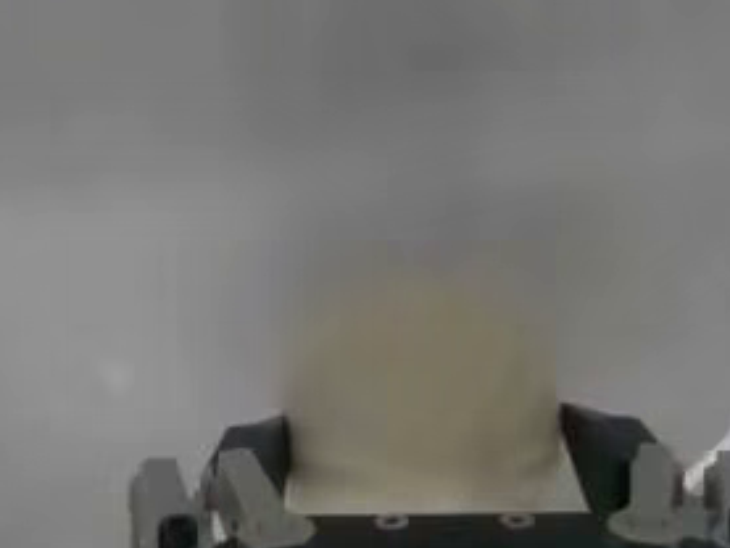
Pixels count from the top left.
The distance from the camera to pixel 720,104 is twenty-four centimetres.
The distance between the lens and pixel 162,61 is twenty-two centimetres.
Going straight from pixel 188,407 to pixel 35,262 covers five centimetres.
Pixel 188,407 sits twenty-three centimetres from the camera.
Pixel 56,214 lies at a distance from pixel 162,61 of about five centimetres.
